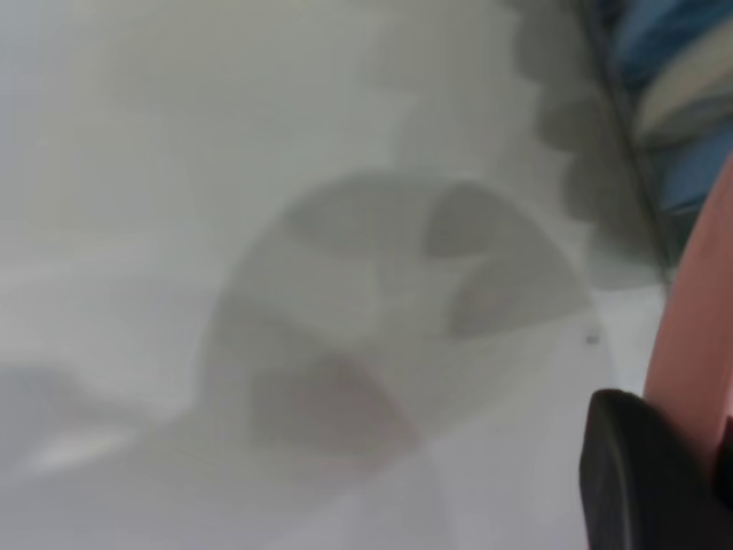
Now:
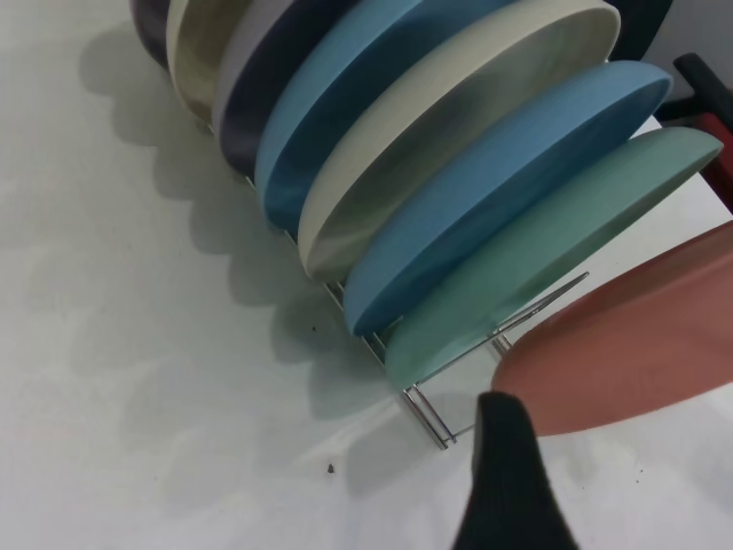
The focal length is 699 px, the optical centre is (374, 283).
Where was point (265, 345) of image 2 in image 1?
[552, 197]
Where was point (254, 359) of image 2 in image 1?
[541, 208]
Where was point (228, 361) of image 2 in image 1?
[518, 203]
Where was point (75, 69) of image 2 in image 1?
out of view
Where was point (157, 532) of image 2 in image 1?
[437, 353]
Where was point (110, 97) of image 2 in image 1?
out of view
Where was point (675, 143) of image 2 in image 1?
out of view
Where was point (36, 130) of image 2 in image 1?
out of view
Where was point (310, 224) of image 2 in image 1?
[704, 66]
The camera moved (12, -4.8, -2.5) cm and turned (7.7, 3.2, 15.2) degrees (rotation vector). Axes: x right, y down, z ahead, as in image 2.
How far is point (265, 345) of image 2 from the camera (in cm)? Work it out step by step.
In image 1: (552, 197)
Lens distortion: small
With the camera's turn undone = (552, 197) rotated by (-7.7, -3.2, -15.2) degrees = (494, 253)
Parallax in x = 494 − 265 = 229 px
Pixels from centre = 494 − 374 = 120 px
Depth = (focal length × move right − pixels from centre × move ahead) / parallax = (699 × 12 − 120 × (-2.5)) / 229 = (8388 − (-300)) / 229 = 8688 / 229 = 37.9 cm
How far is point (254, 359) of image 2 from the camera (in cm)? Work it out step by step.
In image 1: (541, 208)
Lens distortion: small
With the camera's turn undone = (541, 208) rotated by (-7.7, -3.2, -15.2) degrees = (487, 266)
Parallax in x = 487 − 254 = 233 px
Pixels from centre = 487 − 374 = 113 px
Depth = (focal length × move right − pixels from centre × move ahead) / parallax = (699 × 12 − 113 × (-2.5)) / 233 = (8388 − (-282.5)) / 233 = 8670.5 / 233 = 37.2 cm
